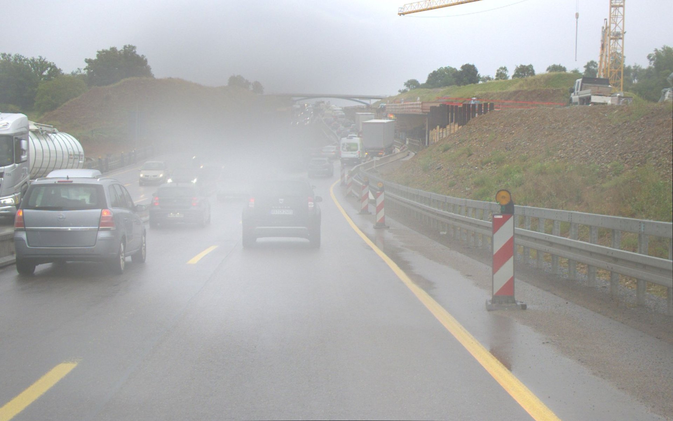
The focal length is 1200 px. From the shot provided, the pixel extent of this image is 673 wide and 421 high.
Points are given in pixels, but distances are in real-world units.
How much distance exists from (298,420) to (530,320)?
23.8 feet

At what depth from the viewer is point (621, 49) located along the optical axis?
14.7 metres

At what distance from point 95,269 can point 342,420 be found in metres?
11.6

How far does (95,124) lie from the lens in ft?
61.8

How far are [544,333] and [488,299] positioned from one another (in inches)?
95.1

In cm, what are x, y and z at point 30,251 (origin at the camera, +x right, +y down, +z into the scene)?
(-474, 70, 1875)

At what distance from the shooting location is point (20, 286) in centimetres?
1876

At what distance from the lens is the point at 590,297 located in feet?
48.5

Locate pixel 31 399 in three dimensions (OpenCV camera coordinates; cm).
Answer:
(-219, 139, 867)

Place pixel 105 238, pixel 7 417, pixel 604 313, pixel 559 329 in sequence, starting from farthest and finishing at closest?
pixel 105 238, pixel 604 313, pixel 559 329, pixel 7 417

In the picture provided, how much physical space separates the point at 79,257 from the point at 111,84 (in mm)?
2738

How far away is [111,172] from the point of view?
62.0 ft

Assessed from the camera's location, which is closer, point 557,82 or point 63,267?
point 557,82

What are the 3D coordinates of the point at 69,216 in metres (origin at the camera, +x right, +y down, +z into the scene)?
(-4.14, 0.16, 18.76)

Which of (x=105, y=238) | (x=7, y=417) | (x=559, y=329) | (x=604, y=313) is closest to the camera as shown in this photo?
(x=7, y=417)

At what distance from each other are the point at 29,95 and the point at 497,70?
304 inches

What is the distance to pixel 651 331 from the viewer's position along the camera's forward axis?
1330 centimetres

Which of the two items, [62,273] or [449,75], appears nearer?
[449,75]

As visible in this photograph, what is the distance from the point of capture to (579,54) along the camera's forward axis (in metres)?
14.8

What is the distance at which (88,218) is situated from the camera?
1877 cm

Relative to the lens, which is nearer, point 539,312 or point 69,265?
point 539,312

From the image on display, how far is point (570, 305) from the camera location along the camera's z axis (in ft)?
49.0

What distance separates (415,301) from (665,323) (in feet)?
9.98
